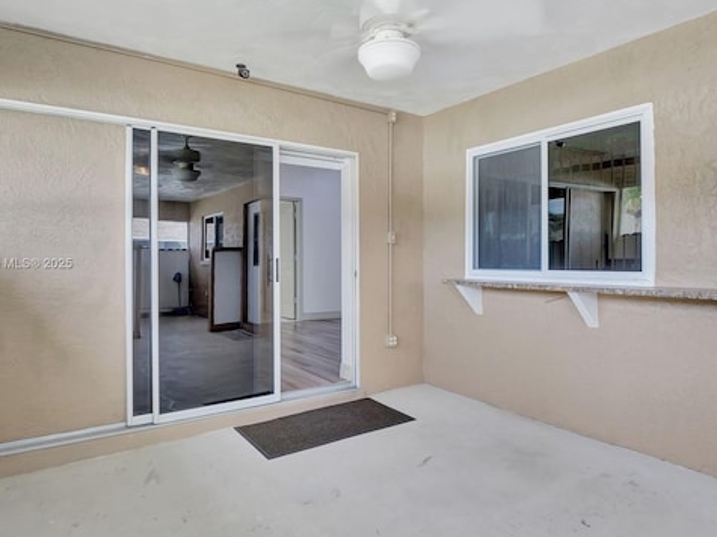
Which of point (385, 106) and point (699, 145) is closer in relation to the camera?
point (699, 145)

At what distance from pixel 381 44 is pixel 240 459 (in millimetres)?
2467

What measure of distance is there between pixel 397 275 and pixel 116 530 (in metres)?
2.77

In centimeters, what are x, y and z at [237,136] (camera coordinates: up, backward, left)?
(95, -329, 87)

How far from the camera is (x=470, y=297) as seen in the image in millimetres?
3778

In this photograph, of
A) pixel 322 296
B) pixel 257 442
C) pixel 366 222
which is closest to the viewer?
pixel 257 442

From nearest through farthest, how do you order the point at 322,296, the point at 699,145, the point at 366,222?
the point at 699,145, the point at 366,222, the point at 322,296

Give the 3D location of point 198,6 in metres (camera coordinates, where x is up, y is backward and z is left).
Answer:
(1.37, -2.38, 0.84)

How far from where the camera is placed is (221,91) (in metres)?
3.20

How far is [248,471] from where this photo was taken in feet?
8.40

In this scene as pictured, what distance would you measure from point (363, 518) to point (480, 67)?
2.84 meters

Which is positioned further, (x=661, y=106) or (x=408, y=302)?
(x=408, y=302)

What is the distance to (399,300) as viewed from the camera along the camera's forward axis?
13.6 ft

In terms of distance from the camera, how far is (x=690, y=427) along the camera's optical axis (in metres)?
2.52

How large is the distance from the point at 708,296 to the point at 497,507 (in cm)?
146

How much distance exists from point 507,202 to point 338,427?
2.14 m

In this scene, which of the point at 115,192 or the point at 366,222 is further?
the point at 366,222

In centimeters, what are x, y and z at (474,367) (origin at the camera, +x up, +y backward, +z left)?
(-82, -381, -97)

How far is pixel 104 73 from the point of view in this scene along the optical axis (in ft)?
9.18

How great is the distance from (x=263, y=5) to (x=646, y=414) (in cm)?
316

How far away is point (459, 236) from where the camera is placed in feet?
13.0

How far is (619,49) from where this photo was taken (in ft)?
9.25

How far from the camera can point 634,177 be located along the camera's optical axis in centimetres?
280
